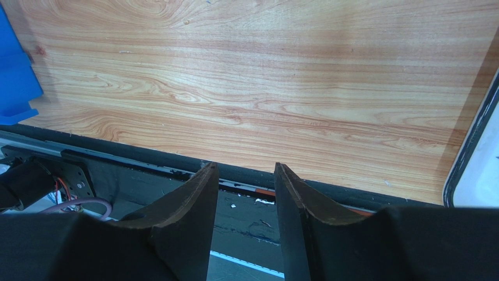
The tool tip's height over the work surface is 9.4 centimeters.
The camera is 20.7 centimeters above the work surface.
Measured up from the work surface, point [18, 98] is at 3.2 centimeters.
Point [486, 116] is 1.7 centimeters above the work surface.
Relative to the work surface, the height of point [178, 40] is 0.0 centimeters.
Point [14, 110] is 4.2 centimeters above the work surface.
